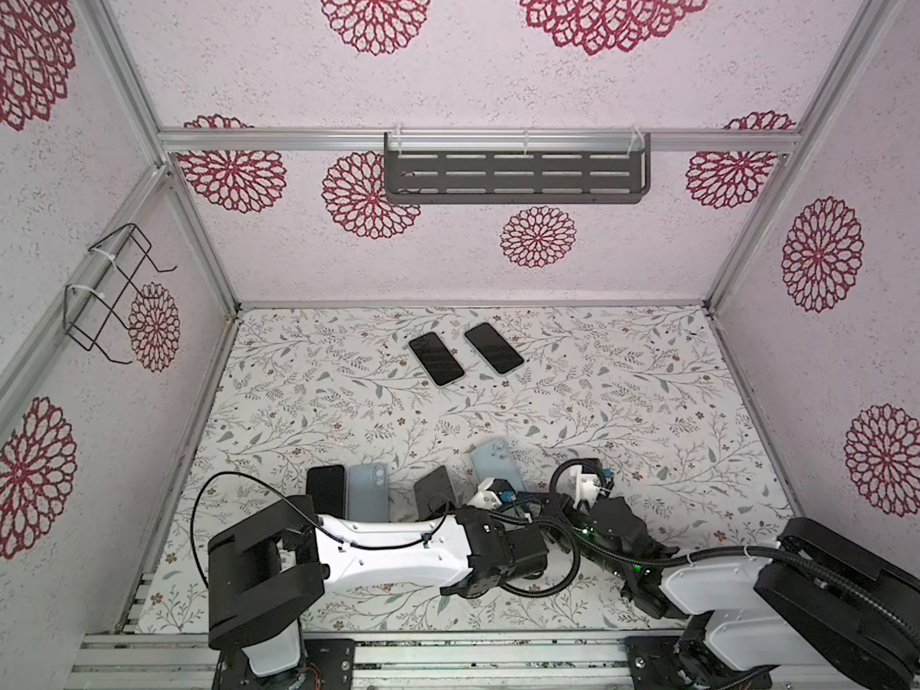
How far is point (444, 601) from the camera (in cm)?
82.1
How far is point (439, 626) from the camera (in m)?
0.795
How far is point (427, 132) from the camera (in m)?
0.931
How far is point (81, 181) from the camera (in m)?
0.769
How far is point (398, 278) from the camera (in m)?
1.227
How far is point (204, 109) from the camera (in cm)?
90.9
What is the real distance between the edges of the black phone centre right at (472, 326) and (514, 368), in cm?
14.3
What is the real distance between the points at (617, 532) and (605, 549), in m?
0.033
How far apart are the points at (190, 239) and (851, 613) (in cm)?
120.9
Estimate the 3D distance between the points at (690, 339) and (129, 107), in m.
1.206
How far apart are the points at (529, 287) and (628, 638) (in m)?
0.771
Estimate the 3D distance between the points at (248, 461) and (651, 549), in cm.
72.0
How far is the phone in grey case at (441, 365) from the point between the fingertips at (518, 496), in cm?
36.3
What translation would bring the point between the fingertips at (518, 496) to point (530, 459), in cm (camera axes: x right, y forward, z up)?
4.0, 12.1, 3.7
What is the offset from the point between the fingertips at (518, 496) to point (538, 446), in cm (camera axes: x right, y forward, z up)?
5.8, 13.7, 5.8
